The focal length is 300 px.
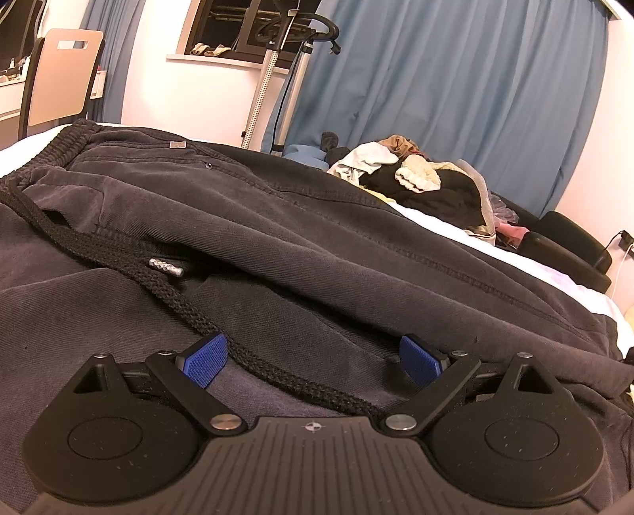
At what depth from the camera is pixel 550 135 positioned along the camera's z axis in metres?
1.15

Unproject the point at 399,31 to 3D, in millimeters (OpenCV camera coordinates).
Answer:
(406, -1077, 997)

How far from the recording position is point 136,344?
132mm

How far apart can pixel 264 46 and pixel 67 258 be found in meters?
1.53

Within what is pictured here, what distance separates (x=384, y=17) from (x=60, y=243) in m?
1.50

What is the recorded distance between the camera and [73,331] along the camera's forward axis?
0.380 feet

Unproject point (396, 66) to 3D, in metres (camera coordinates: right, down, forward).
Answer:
(0.402, -0.940, 1.118)

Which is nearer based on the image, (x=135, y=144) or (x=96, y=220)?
(x=96, y=220)

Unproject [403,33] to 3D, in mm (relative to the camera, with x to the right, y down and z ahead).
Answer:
(434, -1091, 1014)

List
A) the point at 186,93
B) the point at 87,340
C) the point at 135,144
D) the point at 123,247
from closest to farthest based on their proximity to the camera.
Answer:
the point at 87,340
the point at 123,247
the point at 135,144
the point at 186,93

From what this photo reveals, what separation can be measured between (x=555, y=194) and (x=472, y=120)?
2.549ft

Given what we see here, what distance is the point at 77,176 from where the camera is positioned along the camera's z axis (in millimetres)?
190

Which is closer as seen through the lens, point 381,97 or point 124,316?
point 124,316

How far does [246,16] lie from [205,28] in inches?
10.22

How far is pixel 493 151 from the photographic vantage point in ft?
4.19

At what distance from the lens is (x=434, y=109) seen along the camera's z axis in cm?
121.3

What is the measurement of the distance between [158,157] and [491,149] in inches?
60.74

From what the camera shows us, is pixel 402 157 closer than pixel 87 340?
No

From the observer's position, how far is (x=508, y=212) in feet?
4.18

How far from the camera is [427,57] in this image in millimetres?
1071

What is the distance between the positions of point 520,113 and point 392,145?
81.6 cm

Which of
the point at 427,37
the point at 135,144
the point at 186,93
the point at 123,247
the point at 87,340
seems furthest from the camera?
the point at 186,93

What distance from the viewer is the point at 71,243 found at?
149 millimetres
